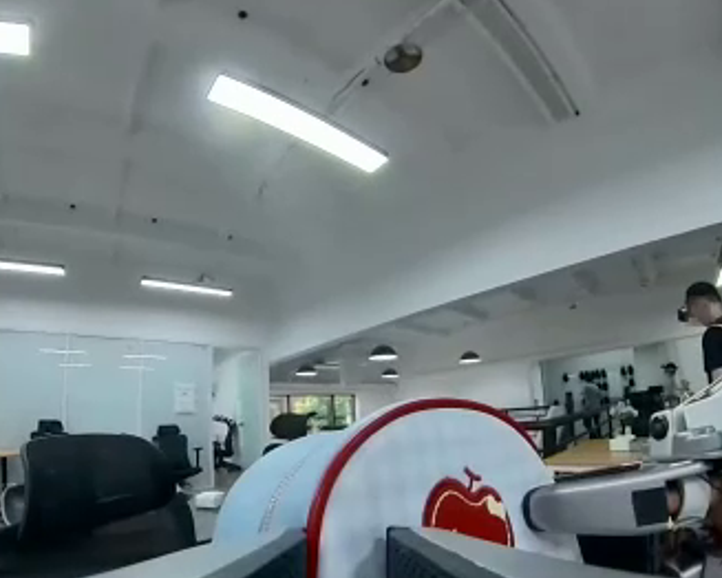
Q1. Tell me how far into the scene the spot at pixel <398, 135> sits, measured from the camera. Tell me briefly.
A1. Approximately 1.62 m.

Q2. Any idea how far the spot at pixel <235, 323> is from the spot at pixel <495, 162>? Tell me briefly.
A2. Somewhere around 2.37 m.

Q3. I want to know how far the spot at pixel <495, 162> is from the camera. Tell me briefly.
A3. Roughly 1.63 m from the viewpoint.

Q4. How far is the spot at pixel <131, 98> located from the spot at pixel <149, 448>? Answer in a sentence.
A4. They're about 1.50 m apart.

Q5. Distance of the spot at pixel <157, 334> from the lens? Tell me briefly.
A5. 2.39 m.

